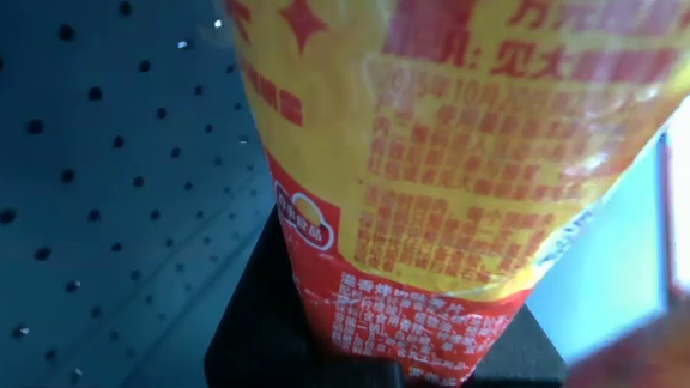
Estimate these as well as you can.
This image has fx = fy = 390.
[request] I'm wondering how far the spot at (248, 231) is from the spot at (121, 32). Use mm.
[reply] about 175 mm
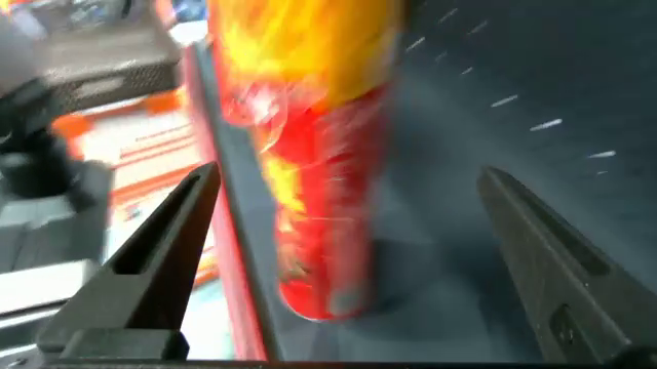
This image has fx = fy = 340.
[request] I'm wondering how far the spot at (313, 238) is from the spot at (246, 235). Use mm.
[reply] about 122 mm
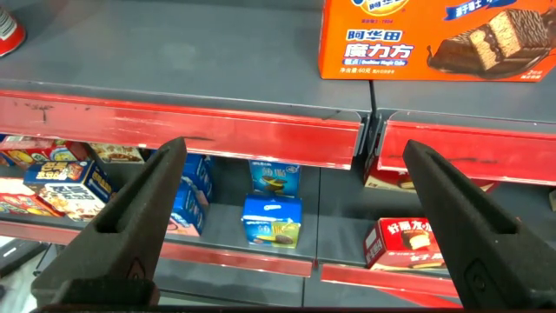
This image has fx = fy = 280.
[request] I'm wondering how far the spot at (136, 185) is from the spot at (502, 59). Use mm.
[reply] about 265 mm
